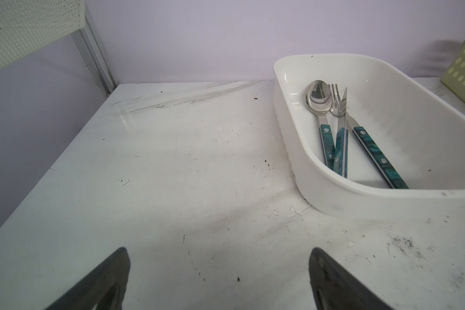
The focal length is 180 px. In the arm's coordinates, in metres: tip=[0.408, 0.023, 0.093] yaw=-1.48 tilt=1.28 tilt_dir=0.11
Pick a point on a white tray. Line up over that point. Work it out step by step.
White tray: pixel (427, 138)
Spot straight below the gripper: (225, 295)
Gap right in the picture ≈ 0.242 m
Gap up in the picture ≈ 0.130 m
Picture right, in the arm's axes = (cos(yaw), sin(yaw)) = (cos(-1.48), sin(-1.48)) = (0.091, -0.996)
Picture up, in the arm's axes = (-sin(yaw), cos(yaw)) = (0.996, 0.091)
Move = gap right × picture right + gap up × picture up = 0.242 × (0.091, -0.996) + 0.130 × (0.996, 0.091) = (0.152, -0.229) m
Goal = tip + move = (0.408, 0.023) + (0.152, -0.229) = (0.560, -0.206) m
Distance to move = √(0.152² + (-0.229)²) = 0.275 m
Lined up to begin with (within 0.02 m)? 0.275 ≥ 0.02, so no
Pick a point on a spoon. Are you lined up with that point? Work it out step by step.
Spoon: pixel (318, 91)
Spot straight below the gripper: (225, 295)
Gap right in the picture ≈ 0.168 m
Gap up in the picture ≈ 0.259 m
Picture right, in the arm's axes = (cos(yaw), sin(yaw)) = (cos(-1.48), sin(-1.48)) = (0.091, -0.996)
Picture up, in the arm's axes = (-sin(yaw), cos(yaw)) = (0.996, 0.091)
Move = gap right × picture right + gap up × picture up = 0.168 × (0.091, -0.996) + 0.259 × (0.996, 0.091) = (0.273, -0.144) m
Goal = tip + move = (0.408, 0.023) + (0.273, -0.144) = (0.681, -0.121) m
Distance to move = √(0.273² + (-0.144)²) = 0.309 m
Lined up (within 0.02 m)? 0.309 ≥ 0.02, so no
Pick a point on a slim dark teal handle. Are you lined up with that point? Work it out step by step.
Slim dark teal handle: pixel (394, 179)
Spot straight below the gripper: (225, 295)
Gap right in the picture ≈ 0.186 m
Gap up in the picture ≈ 0.090 m
Picture right, in the arm's axes = (cos(yaw), sin(yaw)) = (cos(-1.48), sin(-1.48)) = (0.091, -0.996)
Picture up, in the arm's axes = (-sin(yaw), cos(yaw)) = (0.996, 0.091)
Move = gap right × picture right + gap up × picture up = 0.186 × (0.091, -0.996) + 0.090 × (0.996, 0.091) = (0.107, -0.177) m
Goal = tip + move = (0.408, 0.023) + (0.107, -0.177) = (0.515, -0.154) m
Distance to move = √(0.107² + (-0.177)²) = 0.207 m
Lined up (within 0.02 m)? 0.207 ≥ 0.02, so no
